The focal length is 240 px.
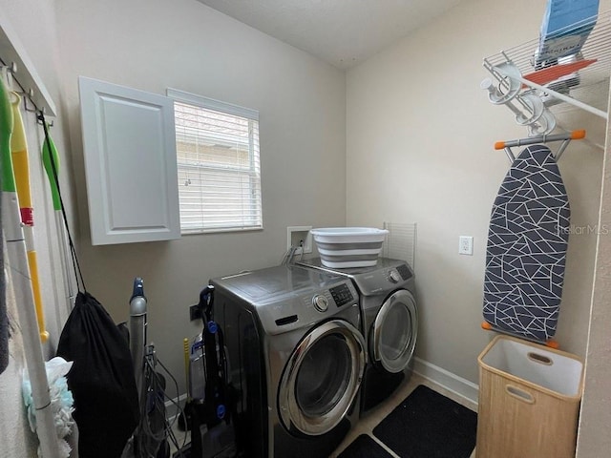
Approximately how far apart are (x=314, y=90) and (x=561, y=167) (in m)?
1.82

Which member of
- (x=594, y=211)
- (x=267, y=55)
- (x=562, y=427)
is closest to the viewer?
(x=562, y=427)

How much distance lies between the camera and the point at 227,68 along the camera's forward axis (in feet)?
5.60

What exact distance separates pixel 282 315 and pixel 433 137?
1.68 metres

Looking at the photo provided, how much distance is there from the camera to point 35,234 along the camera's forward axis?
0.67 metres

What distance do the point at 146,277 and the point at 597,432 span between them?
1.78m

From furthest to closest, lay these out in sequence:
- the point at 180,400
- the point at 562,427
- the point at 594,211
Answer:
1. the point at 180,400
2. the point at 594,211
3. the point at 562,427

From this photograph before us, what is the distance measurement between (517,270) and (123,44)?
99.4 inches

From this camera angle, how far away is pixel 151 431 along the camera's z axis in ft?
3.71

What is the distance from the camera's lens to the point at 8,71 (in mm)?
533

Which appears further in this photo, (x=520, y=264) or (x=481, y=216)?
(x=481, y=216)

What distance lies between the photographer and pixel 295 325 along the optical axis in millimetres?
1114

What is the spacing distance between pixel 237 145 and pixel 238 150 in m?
0.03

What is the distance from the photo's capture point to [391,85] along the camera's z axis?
80.7 inches

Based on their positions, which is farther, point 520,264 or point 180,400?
point 180,400

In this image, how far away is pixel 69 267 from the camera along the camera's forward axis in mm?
991

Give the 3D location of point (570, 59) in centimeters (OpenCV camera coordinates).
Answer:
(112, -72, 103)

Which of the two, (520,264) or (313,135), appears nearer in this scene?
(520,264)

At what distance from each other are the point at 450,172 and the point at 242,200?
1.54 metres

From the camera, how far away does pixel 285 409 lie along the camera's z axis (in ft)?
3.56

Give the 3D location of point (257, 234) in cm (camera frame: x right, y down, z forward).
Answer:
(-38, 4, 191)

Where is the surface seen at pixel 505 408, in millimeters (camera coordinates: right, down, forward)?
(957, 861, 1164)

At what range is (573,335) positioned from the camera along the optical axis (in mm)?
1323
